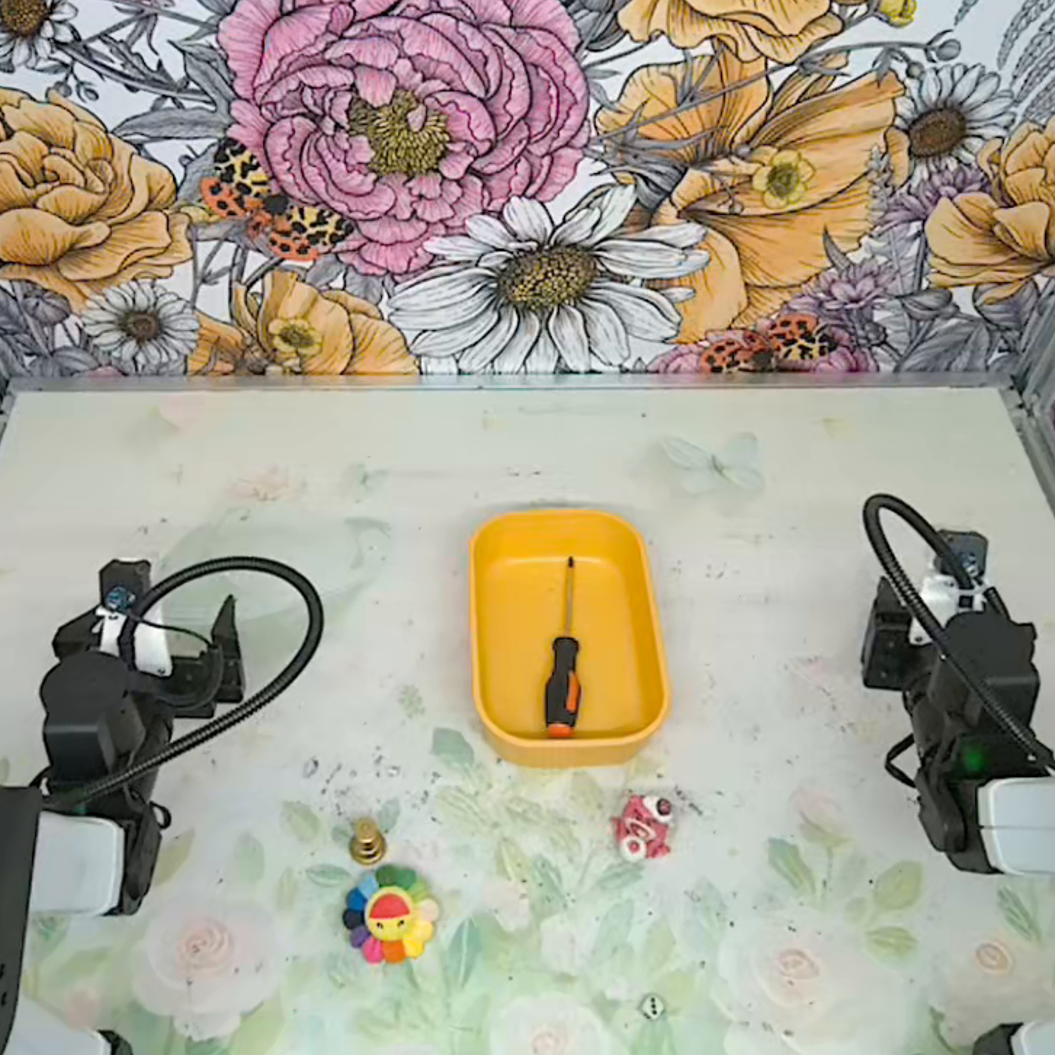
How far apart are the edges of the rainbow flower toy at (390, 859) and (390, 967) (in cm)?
7.7
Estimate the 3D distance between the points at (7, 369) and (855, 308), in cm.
95.7
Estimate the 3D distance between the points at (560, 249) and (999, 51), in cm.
43.5
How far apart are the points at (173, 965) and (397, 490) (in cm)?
49.3
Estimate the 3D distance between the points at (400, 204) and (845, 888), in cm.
73.7
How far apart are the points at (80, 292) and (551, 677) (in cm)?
65.1
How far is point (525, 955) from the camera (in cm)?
84.9
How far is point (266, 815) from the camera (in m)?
0.921
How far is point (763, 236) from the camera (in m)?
1.134
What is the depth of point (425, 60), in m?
0.985
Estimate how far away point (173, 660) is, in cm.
82.8
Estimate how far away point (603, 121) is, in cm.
103.7
